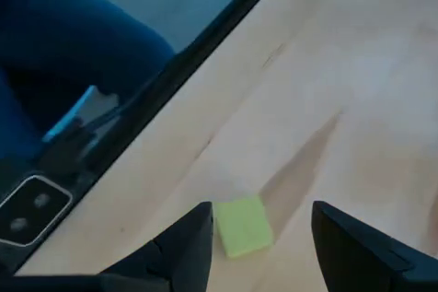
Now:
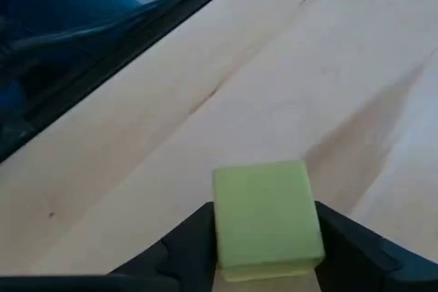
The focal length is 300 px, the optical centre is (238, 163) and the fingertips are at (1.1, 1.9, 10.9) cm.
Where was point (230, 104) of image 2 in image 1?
[221, 149]
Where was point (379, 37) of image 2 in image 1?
[314, 92]
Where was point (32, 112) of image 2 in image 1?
[93, 165]
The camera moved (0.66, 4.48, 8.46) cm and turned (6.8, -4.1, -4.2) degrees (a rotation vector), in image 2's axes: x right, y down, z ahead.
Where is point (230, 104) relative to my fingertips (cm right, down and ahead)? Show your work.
Same point in image 1: (221, 149)
Lens distortion: small
With the camera's turn undone = (221, 149) rotated by (-6.8, 4.1, 4.2) degrees = (242, 184)
Disparity in y = 184 − 104 = 80 px
Pixels from centre = 184 − 163 = 21 px
Depth = (focal length × move down − pixels from centre × move ahead) / disparity = (300 × 4.48 − 21 × 8.46) / 80 = (1344 − 177.66) / 80 = 1166.34 / 80 = 14.6 cm
Right of the camera = (x − centre x) × depth / focal length = (230 − 238) × 14.6 / 300 = -0.4 cm
Down from the camera = (y − centre y) × depth / focal length = (104 − 163) × 14.6 / 300 = -2.9 cm
Offset = (right, down, depth) − fingertips = (-0.4, -2.9, 14.6) − (1.1, 1.9, 10.9) = (-1.5, -4.8, 3.7) cm
Would the fingertips close on that exact spot? no
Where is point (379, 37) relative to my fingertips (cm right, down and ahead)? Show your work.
Same point in image 1: (314, 92)
Lens distortion: small
With the camera's turn undone = (314, 92) rotated by (-6.8, 4.1, 4.2) degrees = (339, 134)
Disparity in y = 134 − 37 = 97 px
Pixels from centre = 134 − 163 = -29 px
Depth = (focal length × move down − pixels from centre × move ahead) / disparity = (300 × 4.48 − (-29) × 8.46) / 97 = (1344 − (-245.34)) / 97 = 1589.34 / 97 = 16.4 cm
Right of the camera ≈ 7.8 cm
Down from the camera ≈ -6.9 cm
Offset = (right, down, depth) − fingertips = (7.8, -6.9, 16.4) − (1.1, 1.9, 10.9) = (6.7, -8.8, 5.5) cm
Would the fingertips close on that exact spot? no
